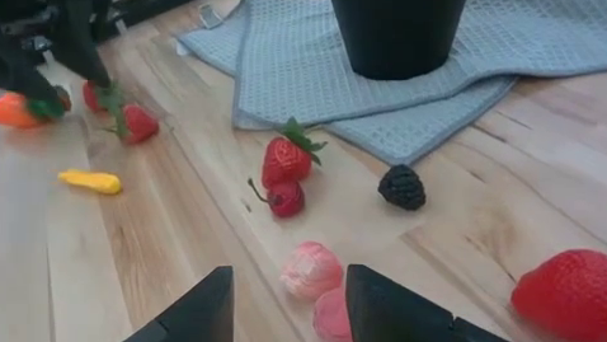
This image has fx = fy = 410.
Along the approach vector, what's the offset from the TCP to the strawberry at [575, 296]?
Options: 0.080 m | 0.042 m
0.042 m
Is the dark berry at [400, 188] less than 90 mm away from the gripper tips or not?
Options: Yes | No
No
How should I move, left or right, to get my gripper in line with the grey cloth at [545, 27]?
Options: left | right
right
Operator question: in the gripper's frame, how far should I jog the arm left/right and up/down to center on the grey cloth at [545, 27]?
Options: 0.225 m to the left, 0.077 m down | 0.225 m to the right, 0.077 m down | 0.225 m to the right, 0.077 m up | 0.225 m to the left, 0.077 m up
0.225 m to the right, 0.077 m up
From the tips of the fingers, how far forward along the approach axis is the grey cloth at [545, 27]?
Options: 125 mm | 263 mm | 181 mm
263 mm
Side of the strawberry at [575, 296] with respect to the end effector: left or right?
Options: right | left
right
